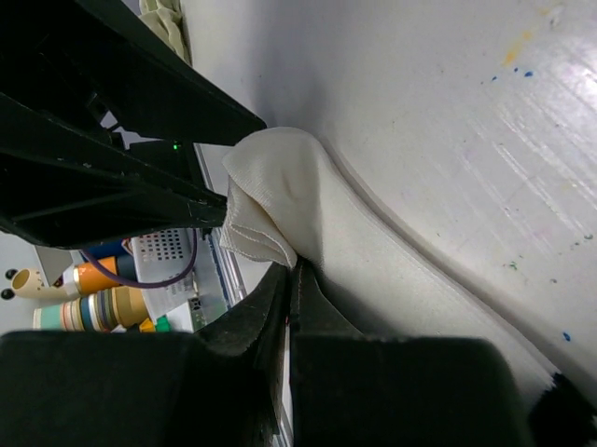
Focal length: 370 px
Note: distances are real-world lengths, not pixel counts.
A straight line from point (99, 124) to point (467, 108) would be 0.165 m long.
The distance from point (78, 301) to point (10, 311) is 0.339 m.
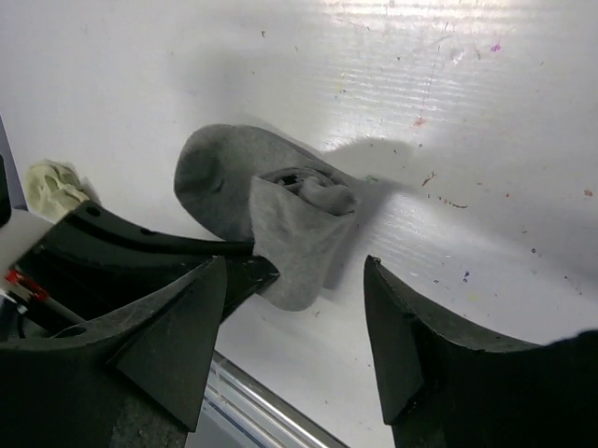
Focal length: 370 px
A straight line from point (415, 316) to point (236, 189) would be 0.189 m long.
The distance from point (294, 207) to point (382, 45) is 0.086 m.
